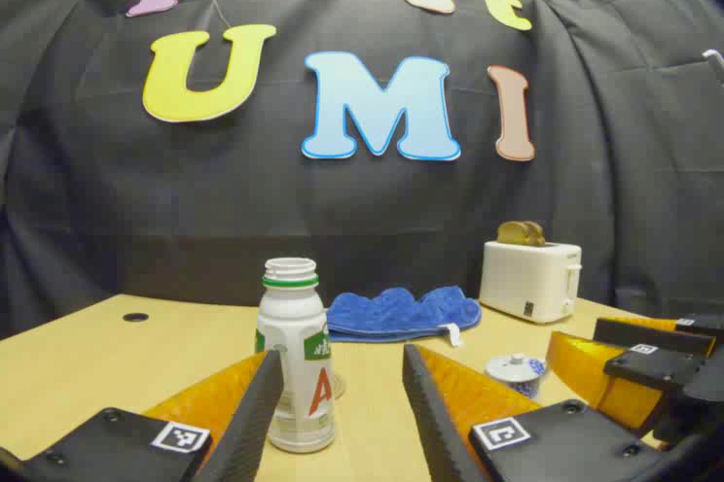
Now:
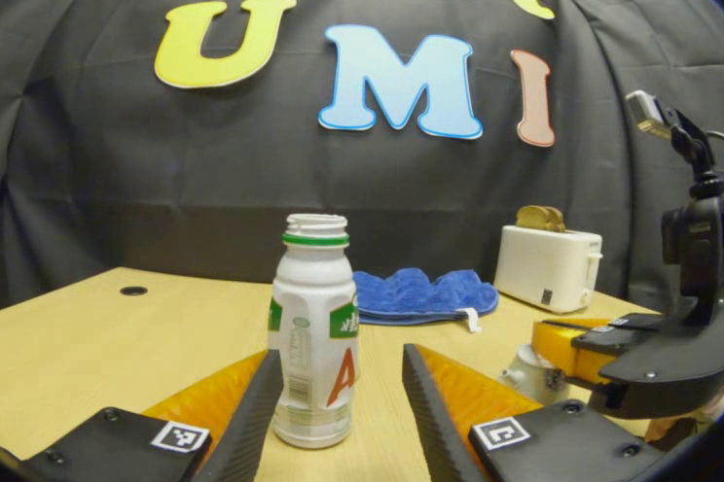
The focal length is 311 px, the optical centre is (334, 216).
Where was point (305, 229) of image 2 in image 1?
[279, 274]
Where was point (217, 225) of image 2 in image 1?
[210, 253]
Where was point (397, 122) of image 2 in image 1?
[377, 149]
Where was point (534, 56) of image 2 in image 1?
[511, 71]
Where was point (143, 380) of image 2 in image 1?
[150, 400]
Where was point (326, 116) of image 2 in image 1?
[309, 145]
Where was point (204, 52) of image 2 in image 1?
[190, 85]
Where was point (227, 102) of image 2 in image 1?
[214, 134]
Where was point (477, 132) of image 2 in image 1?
[455, 153]
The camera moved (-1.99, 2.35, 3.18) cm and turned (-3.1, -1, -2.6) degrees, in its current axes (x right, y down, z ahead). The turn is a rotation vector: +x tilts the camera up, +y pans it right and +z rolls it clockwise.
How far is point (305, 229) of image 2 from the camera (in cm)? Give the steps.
Same point in image 1: (279, 274)
Lens distortion: too large to triangulate
Depth by eye ≈ 18.0 cm
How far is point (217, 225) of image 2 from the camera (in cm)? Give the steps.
Same point in image 1: (210, 253)
Lens distortion: too large to triangulate
Depth by eye ≈ 62.1 cm
